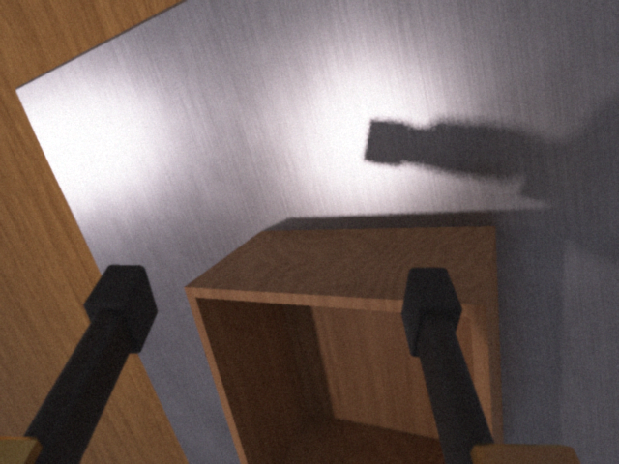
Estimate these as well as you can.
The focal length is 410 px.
Operator: Quick one: depth of the bin at (337,356) in inches?
Robot: Approx. 9.4 in
Operator: Quick one: depth of point (448,152) in inches?
Robot: Approx. 6.8 in
Operator: Quick one: depth of point (73,271) in inches?
Robot: Approx. 79.0 in
